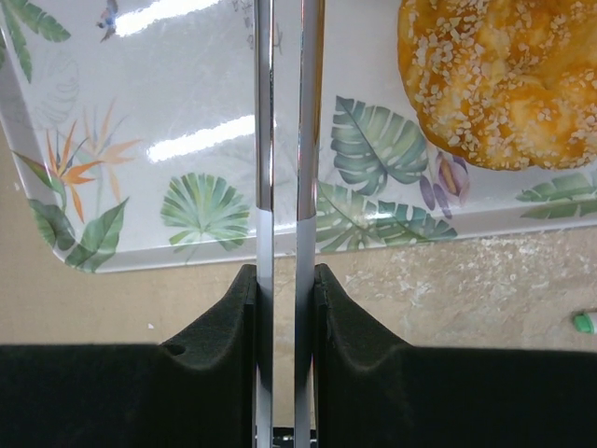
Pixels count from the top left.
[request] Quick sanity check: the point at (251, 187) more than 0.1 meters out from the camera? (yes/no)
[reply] Yes.
